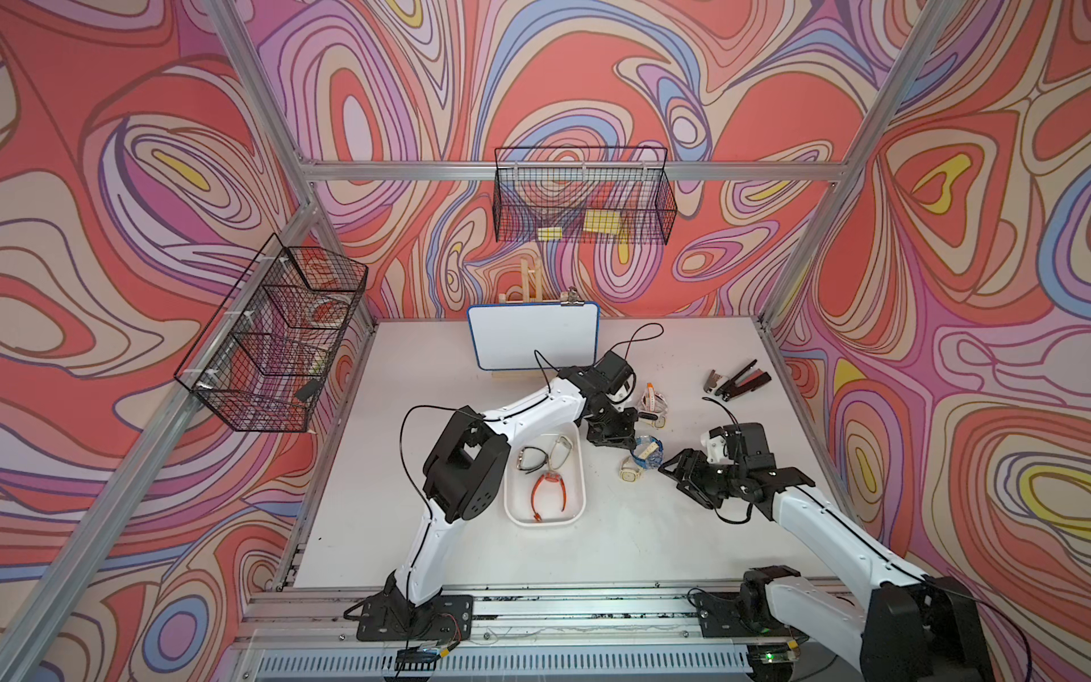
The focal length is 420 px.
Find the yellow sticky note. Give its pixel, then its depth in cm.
(601, 221), 91.1 cm
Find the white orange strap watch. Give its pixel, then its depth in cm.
(651, 400), 98.7 cm
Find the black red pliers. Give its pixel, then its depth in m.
(749, 377), 1.075 m
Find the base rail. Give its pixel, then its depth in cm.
(297, 628), 74.4 cm
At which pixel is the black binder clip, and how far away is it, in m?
(571, 301), 0.921 m
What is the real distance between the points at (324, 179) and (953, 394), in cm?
128.3
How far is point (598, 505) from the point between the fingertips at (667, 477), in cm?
15.9
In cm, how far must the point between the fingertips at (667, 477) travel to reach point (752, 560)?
21.6
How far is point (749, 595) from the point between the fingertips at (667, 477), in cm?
24.8
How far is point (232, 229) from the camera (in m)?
0.736
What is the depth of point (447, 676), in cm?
71.2
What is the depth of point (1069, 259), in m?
0.534
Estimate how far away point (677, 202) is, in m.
0.991
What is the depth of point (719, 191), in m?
0.977
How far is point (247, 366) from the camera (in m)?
0.724
